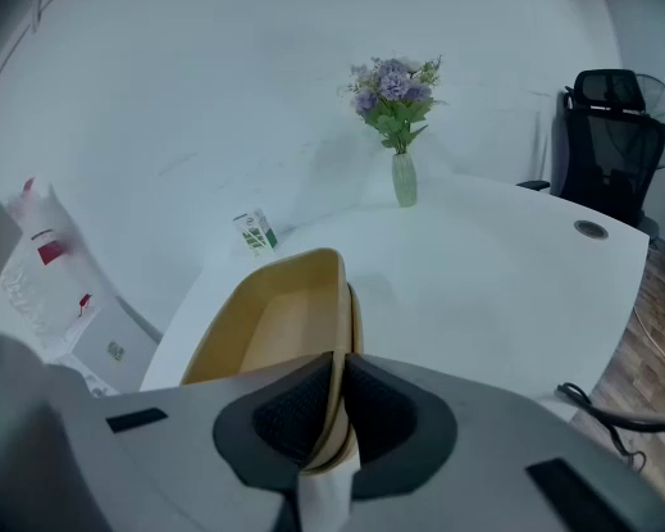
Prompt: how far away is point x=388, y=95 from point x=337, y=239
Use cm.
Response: 29.1 cm.

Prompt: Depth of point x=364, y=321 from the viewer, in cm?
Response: 22.3 cm.

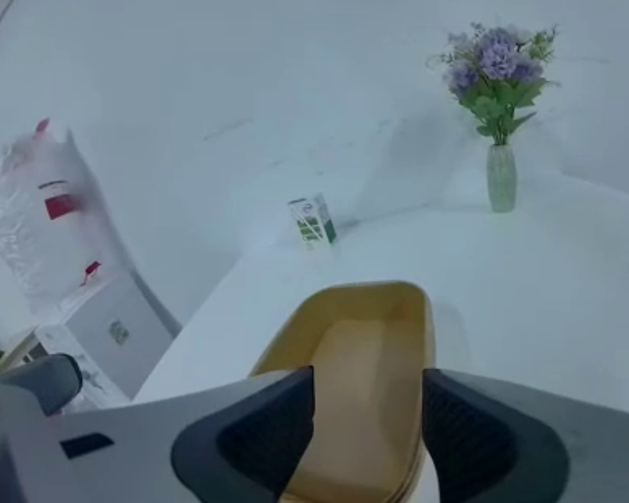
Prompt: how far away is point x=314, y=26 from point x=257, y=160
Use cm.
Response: 32.7 cm.

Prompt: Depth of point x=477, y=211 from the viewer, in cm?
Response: 42.2 cm.

